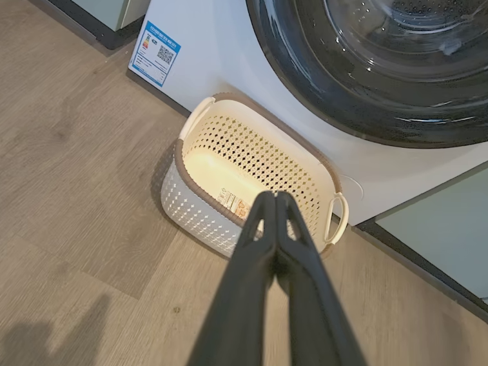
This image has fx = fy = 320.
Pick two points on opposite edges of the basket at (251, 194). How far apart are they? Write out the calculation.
Real span ≈ 25.0 cm
Opposite edges: (213, 248), (296, 133)
Apparent span = √((296 - 213)² + (248 - 133)²) = 142 px
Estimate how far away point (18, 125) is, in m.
0.475
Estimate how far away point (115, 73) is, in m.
0.623
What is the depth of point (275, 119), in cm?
58.7
